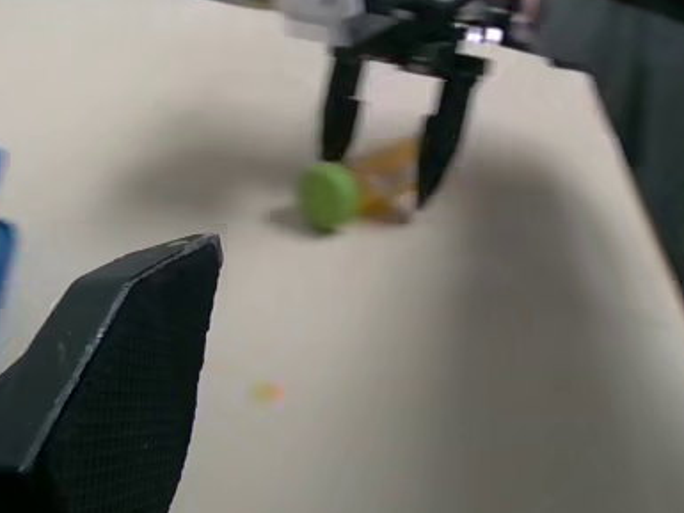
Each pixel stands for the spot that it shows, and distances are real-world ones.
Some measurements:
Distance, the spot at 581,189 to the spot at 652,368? 0.17 m
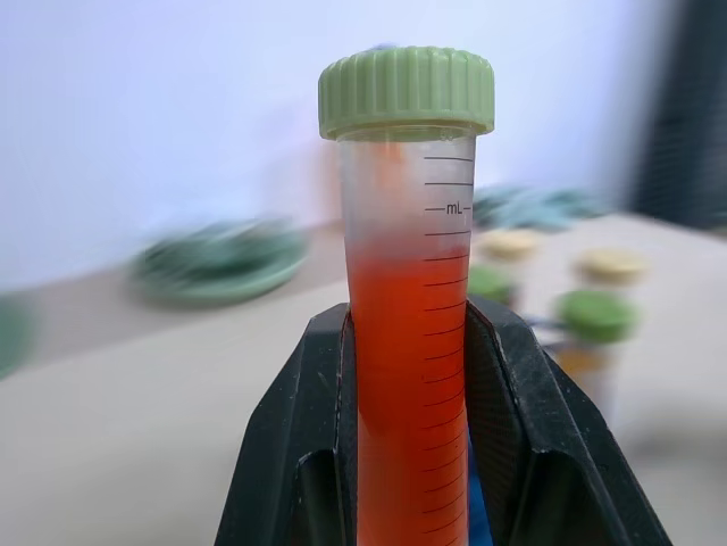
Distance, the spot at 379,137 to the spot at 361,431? 0.06 m
